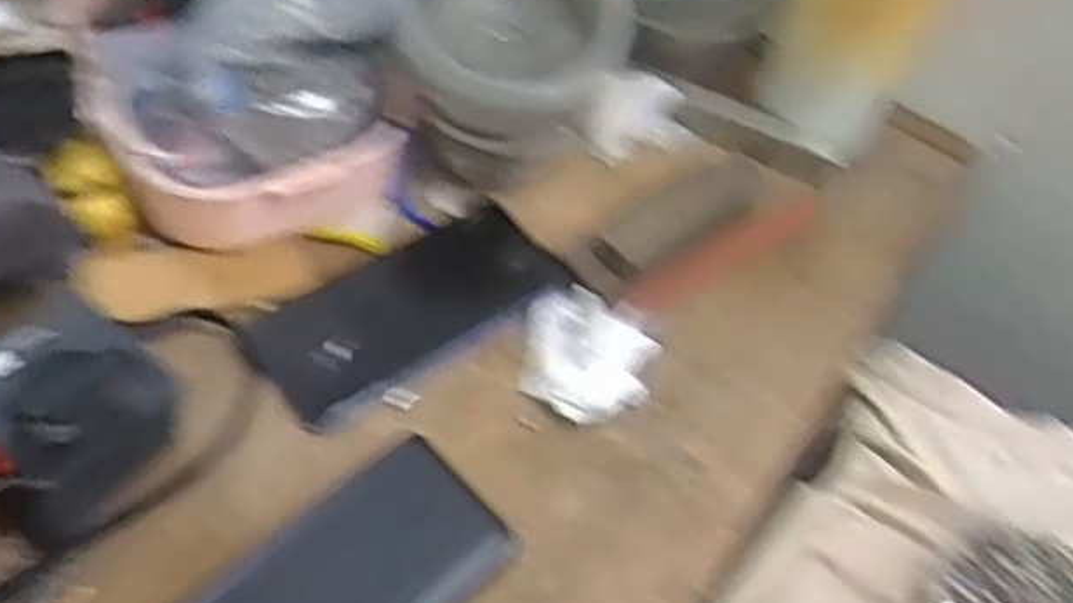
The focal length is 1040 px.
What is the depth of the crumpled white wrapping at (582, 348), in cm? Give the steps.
Endpoints: (525, 349), (662, 349)
Physical size ≈ 6.9 cm
Apparent size = 662 − 525 = 137 px
Distance = focal length × physical size ÷ apparent size = 1040 × 6.9 ÷ 137 = 52.4 cm
